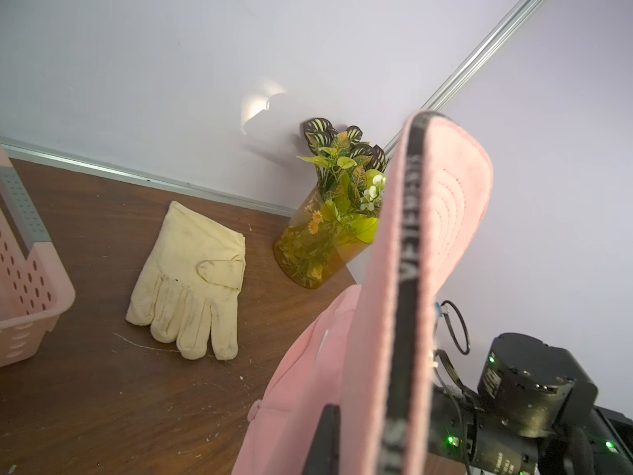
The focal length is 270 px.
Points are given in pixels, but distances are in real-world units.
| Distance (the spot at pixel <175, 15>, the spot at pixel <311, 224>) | 33 cm. |
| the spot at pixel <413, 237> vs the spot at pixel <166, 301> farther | The spot at pixel <166, 301>. |
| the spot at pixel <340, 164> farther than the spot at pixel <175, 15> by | 12 cm. |
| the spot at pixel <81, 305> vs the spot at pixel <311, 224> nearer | The spot at pixel <81, 305>. |
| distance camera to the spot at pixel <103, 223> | 38 cm. |
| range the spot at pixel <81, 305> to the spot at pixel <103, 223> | 12 cm. |
